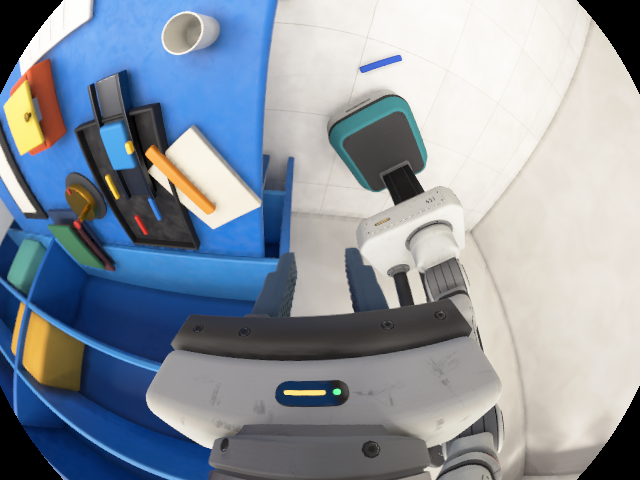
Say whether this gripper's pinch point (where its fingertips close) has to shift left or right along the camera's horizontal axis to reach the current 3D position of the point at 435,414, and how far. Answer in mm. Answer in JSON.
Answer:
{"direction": "right", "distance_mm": 27}

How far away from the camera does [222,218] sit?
0.574m

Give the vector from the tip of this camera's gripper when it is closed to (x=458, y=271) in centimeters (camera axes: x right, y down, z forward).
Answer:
(34.5, 6.2, 28.3)

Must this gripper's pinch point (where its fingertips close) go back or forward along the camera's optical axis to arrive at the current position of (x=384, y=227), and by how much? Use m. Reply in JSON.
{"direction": "forward", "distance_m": 0.423}

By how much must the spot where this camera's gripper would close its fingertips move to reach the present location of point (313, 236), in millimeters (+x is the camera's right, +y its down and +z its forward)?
(-48, -42, 1378)

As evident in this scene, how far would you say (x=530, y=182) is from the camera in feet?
3.860

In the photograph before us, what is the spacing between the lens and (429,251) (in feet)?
1.742

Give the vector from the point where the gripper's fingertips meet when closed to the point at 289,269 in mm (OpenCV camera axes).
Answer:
(-20, 3, -27)

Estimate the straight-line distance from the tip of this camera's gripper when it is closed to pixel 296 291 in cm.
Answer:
114.3

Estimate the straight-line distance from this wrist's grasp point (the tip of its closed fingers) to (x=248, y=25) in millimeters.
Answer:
415

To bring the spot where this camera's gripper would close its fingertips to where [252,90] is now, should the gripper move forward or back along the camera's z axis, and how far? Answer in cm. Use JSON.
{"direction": "forward", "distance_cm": 16.4}

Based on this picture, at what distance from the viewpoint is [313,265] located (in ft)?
4.567

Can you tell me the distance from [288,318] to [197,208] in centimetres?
58.2

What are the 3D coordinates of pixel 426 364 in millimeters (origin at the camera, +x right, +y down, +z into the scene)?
(30, 35, 47)

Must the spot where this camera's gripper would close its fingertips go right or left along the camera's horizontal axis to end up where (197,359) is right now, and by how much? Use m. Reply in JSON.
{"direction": "left", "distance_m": 0.041}

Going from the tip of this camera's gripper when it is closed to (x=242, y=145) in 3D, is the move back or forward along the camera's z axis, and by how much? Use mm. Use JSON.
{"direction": "forward", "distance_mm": 263}

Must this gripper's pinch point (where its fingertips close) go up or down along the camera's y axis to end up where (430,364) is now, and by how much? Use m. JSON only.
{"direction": "down", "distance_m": 0.019}

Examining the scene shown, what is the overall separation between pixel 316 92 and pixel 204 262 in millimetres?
993

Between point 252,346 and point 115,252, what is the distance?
1116mm

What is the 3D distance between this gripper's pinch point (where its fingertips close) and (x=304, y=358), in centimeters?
10.7
